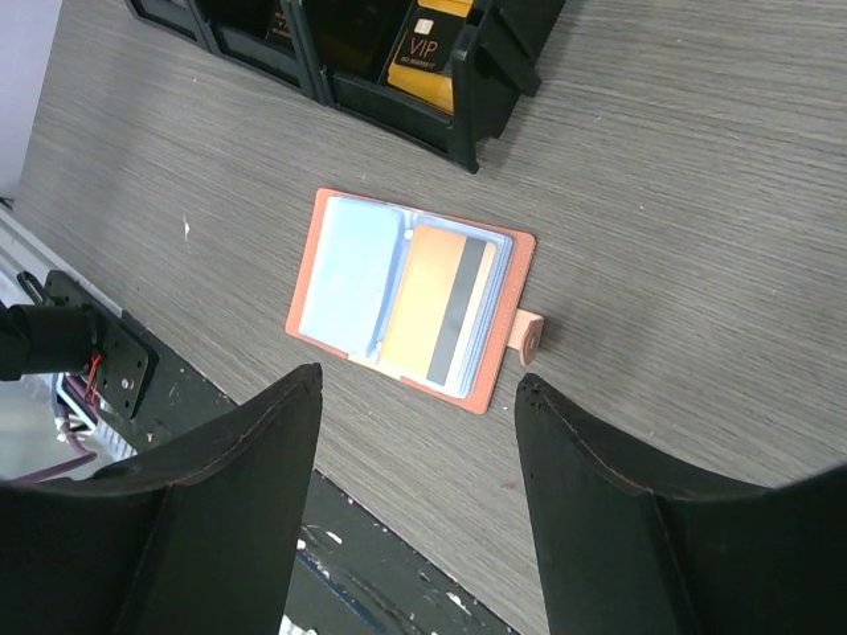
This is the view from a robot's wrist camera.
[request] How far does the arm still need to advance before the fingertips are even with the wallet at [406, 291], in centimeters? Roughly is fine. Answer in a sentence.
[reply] For the fingertips to be even with the wallet at [406, 291], the arm must advance 13 cm.
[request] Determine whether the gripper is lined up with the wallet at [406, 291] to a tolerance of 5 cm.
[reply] no
